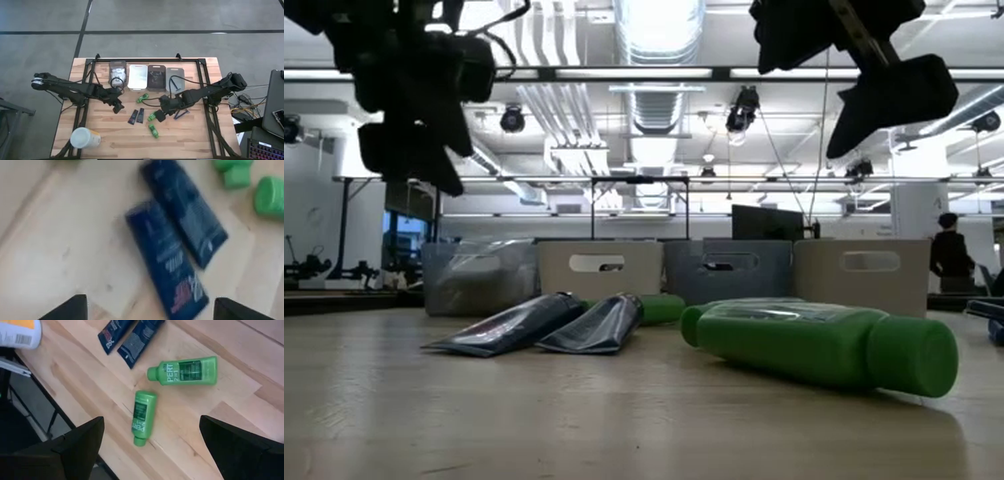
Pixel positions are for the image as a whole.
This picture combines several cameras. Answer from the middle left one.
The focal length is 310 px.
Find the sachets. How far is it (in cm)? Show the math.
Position in the image: (168, 267)
Opposite edges: (144, 202), (192, 319)
Span in pixels = √((192 − 144)² + (319 − 202)²) = 126 px
Real span ≈ 10.3 cm
Depth = focal length × real span / span in pixels = 310 × 10.3 / 126 = 25.3 cm
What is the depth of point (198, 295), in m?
0.26
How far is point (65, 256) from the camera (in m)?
0.22
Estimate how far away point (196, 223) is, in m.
0.26
